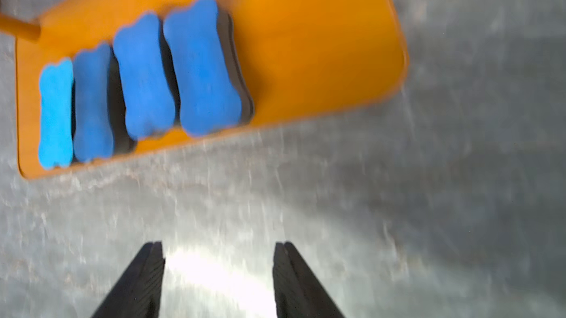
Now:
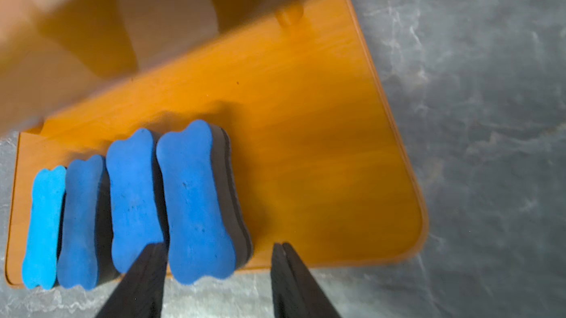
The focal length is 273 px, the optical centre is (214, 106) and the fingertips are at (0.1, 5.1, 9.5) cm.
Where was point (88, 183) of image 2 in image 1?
[97, 69]
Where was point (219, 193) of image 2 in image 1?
[226, 58]
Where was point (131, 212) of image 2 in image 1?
[141, 86]
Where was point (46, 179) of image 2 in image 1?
[53, 73]
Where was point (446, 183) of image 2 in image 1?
[427, 21]
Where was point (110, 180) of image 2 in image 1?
[119, 63]
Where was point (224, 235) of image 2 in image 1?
[232, 91]
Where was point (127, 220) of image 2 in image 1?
[138, 93]
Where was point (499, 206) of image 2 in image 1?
[470, 32]
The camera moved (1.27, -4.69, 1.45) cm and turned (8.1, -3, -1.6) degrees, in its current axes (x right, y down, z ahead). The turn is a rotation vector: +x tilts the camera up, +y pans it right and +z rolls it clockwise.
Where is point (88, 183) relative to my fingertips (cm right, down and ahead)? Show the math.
Same point in image 1: (97, 69)
Lens distortion: small, but non-square pixels can throw off triangulation
Depth by eye: about 16.9 cm
Right of the camera: about -7.8 cm
Down from the camera: about 4.5 cm
From the fingertips = (right, down, depth) - fingertips = (-7.8, 4.5, 16.9) - (0.1, 5.1, 9.5) = (-7.9, -0.6, 7.4) cm
Between the fingers? no
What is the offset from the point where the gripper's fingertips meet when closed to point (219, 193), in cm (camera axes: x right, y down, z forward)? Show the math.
Same point in image 1: (226, 58)
Lens distortion: small, but non-square pixels can throw off triangulation
Depth by eye: about 12.3 cm
Right of the camera: about 0.2 cm
Down from the camera: about 3.7 cm
From the fingertips = (right, down, depth) - fingertips = (0.2, 3.7, 12.3) - (0.1, 5.1, 9.5) = (0.1, -1.4, 2.8) cm
Between the fingers? no
